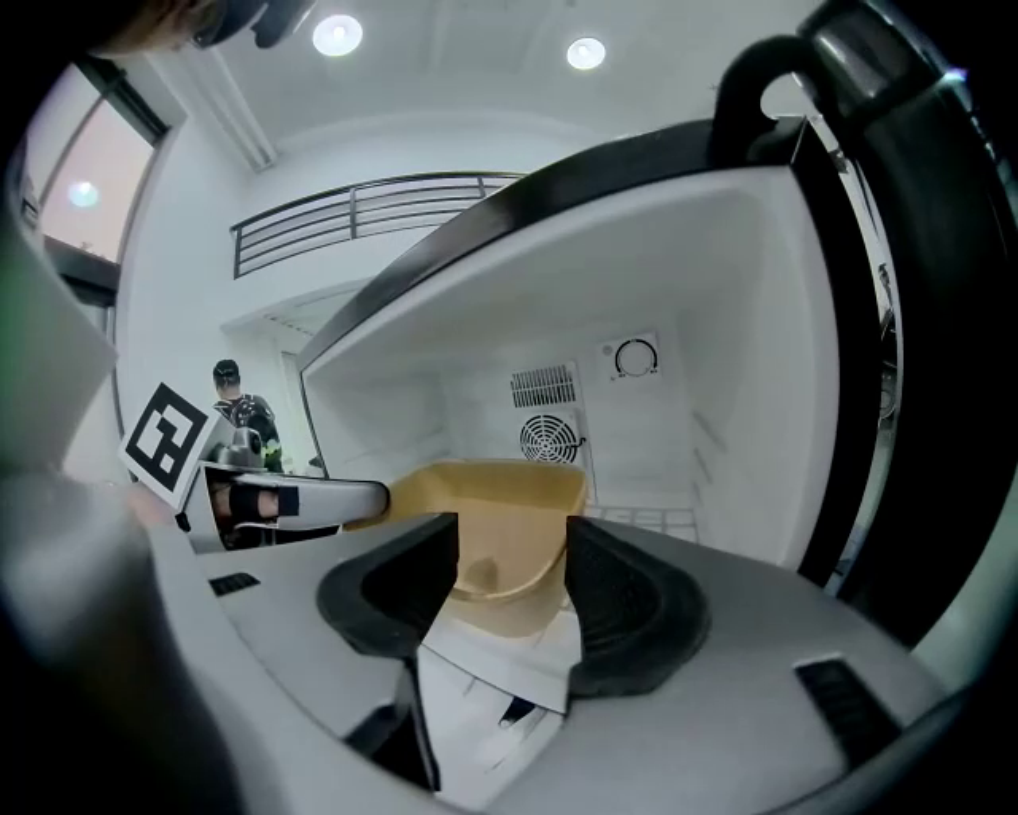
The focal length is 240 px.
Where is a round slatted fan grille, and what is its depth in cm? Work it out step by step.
Location: (546, 436)
Endpoints: (520, 435), (579, 441)
Size in pixels = sqrt((579 - 520)^2 + (441 - 435)^2) = 59 px
True size: about 7.9 cm
Depth = focal length * true size / size in pixels = 240 * 7.9 / 59 = 32.1 cm
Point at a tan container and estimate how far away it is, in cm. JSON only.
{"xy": [514, 508], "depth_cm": 15.2}
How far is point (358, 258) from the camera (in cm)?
204.4
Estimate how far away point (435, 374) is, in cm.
38.4
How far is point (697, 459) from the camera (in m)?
0.198
